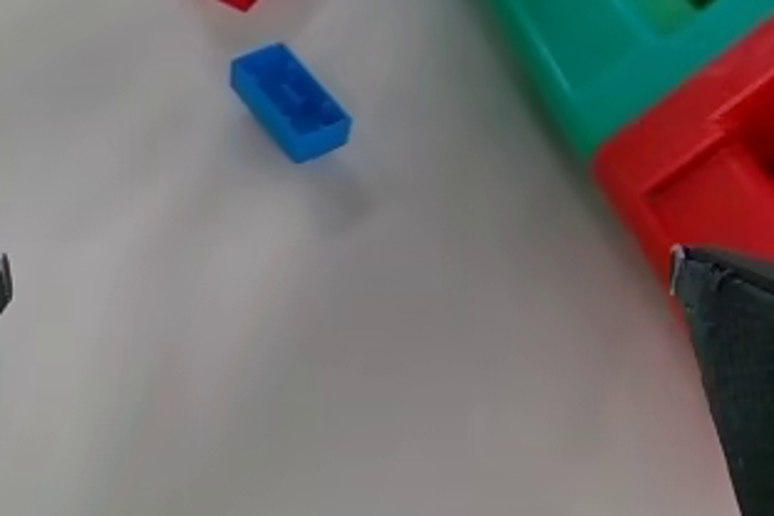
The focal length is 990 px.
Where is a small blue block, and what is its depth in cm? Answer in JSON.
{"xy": [281, 93], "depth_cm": 23.6}
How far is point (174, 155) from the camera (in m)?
0.241
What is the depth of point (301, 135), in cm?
22.8
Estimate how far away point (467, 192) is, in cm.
24.4
